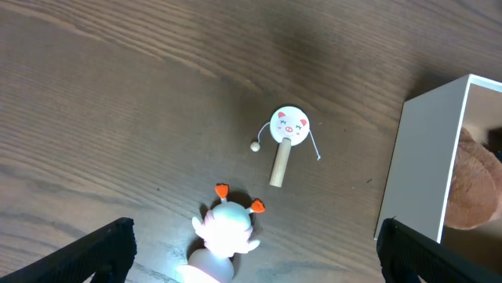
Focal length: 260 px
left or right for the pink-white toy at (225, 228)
left
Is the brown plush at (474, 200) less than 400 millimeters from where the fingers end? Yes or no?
Yes.
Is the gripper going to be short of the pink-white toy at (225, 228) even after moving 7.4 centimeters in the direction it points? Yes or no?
Yes.
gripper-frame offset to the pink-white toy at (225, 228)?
Left: 29 millimeters, then down: 127 millimeters, then forward: 130 millimeters.
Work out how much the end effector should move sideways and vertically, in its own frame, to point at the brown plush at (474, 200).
Right: 225 millimeters, then down: 93 millimeters.
